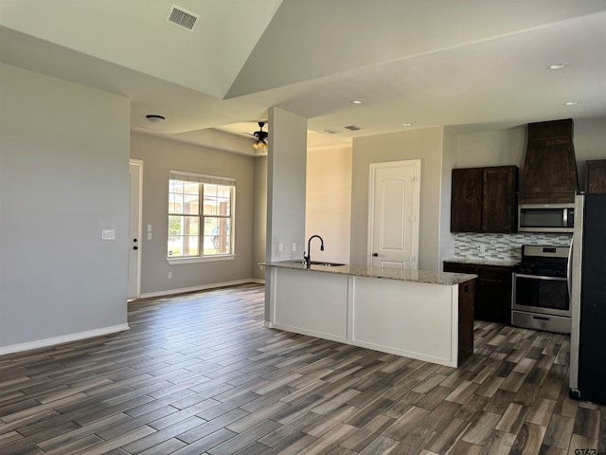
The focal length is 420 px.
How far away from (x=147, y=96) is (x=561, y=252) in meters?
5.59

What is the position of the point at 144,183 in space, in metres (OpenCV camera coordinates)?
(-2.70, -0.75, 7.12)

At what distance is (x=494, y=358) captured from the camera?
424 cm

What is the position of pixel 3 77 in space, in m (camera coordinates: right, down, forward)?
(-2.86, -1.43, 3.99)

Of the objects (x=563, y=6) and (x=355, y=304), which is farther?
(x=355, y=304)

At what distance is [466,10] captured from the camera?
10.5ft

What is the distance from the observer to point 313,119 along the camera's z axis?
571 cm

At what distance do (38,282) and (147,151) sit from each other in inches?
134

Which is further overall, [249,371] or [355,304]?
[355,304]

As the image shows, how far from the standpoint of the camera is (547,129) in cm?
556

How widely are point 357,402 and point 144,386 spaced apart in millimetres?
1688

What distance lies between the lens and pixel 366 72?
3.91m

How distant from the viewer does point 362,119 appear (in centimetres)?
562

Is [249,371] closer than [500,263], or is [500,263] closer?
[249,371]

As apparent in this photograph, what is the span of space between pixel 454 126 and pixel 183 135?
4.53 metres

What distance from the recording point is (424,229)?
616cm

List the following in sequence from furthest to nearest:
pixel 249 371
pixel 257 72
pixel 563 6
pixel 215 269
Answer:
pixel 215 269 > pixel 257 72 > pixel 249 371 > pixel 563 6

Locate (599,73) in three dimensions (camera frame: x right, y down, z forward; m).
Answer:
(2.68, -1.39, 3.78)

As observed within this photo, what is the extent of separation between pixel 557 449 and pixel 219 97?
14.5 feet

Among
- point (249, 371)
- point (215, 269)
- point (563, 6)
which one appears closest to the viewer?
point (563, 6)

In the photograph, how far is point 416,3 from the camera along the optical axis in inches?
133

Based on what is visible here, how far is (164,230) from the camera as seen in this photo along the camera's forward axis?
746 cm

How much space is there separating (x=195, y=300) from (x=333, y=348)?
130 inches
